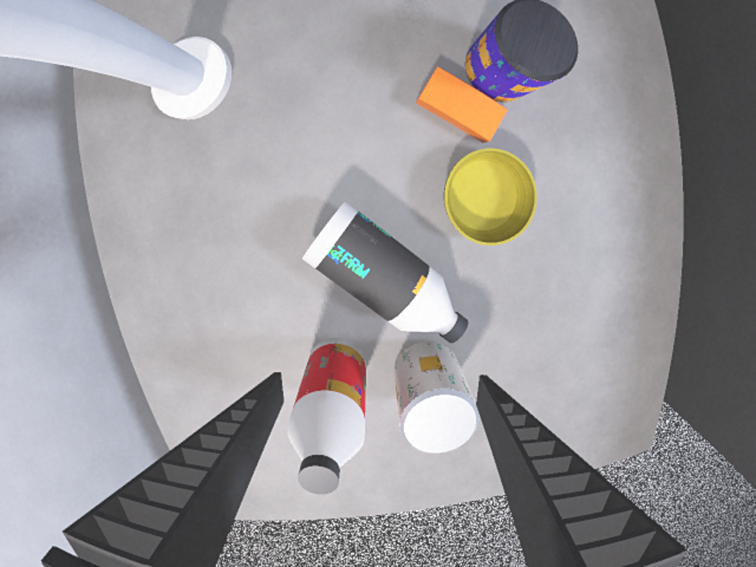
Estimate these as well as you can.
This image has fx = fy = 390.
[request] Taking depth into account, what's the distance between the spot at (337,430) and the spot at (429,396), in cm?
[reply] 8.7 centimetres
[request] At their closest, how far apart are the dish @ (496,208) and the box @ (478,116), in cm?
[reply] 0.7 centimetres
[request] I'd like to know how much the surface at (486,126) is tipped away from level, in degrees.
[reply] 0°
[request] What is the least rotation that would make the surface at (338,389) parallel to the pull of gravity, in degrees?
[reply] 0°
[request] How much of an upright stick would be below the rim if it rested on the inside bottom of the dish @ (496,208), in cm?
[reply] 3.0 centimetres
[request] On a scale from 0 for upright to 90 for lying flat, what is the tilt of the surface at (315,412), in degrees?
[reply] 28°
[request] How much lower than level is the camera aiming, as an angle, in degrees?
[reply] 74°
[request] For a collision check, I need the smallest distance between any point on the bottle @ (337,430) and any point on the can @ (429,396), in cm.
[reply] 3.1 centimetres
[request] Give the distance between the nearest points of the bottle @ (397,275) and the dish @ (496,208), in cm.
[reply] 4.3 centimetres
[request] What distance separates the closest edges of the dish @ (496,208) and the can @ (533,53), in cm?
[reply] 5.3 centimetres
